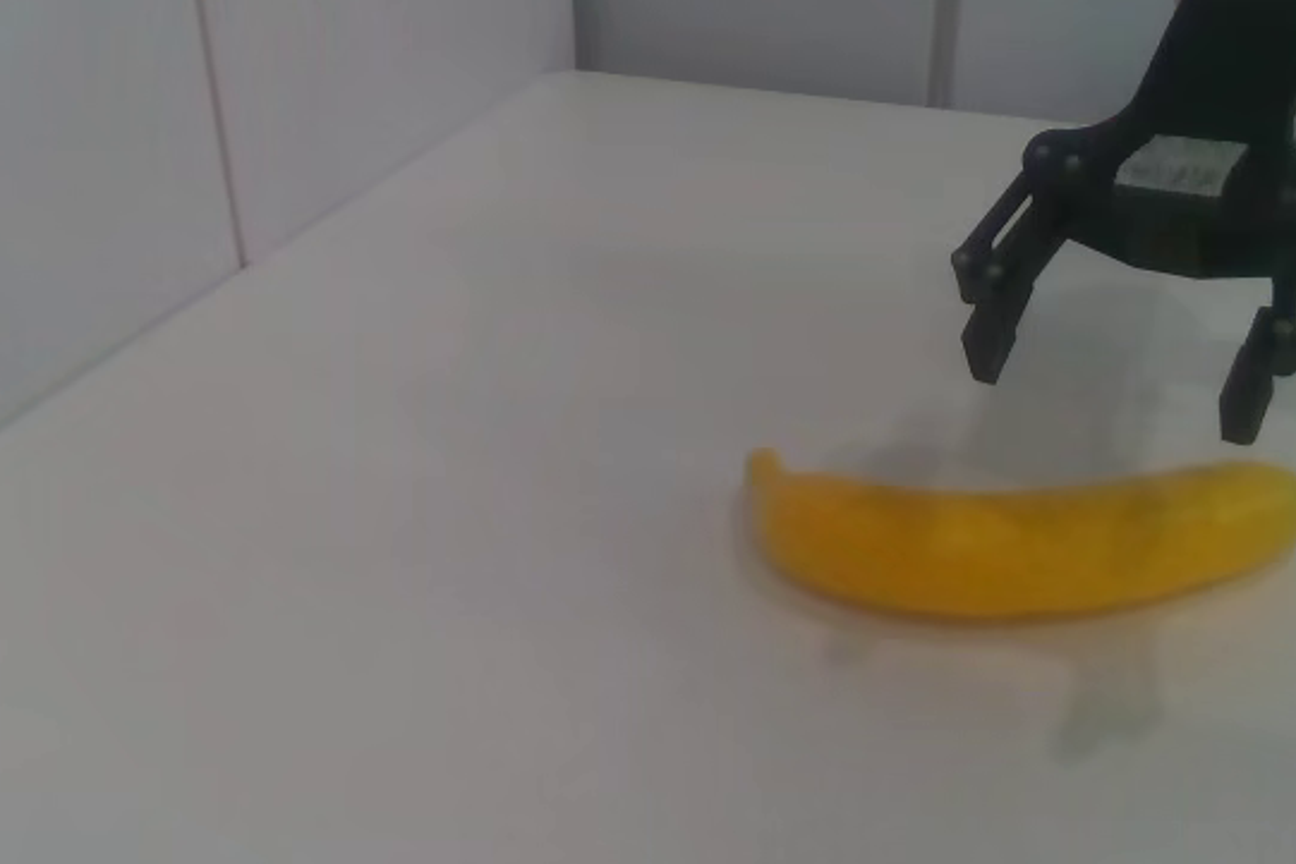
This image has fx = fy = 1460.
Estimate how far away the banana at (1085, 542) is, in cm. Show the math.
True size ~ 17.0 cm
Opposite edges: (752, 534), (1293, 548)
Apparent size = sqrt((1293 - 752)**2 + (548 - 534)**2) = 541 px
Depth = focal length * true size / apparent size = 1460 * 17.0 / 541 = 45.9 cm
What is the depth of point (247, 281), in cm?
64.5
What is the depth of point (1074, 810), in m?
0.372
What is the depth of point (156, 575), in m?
0.458
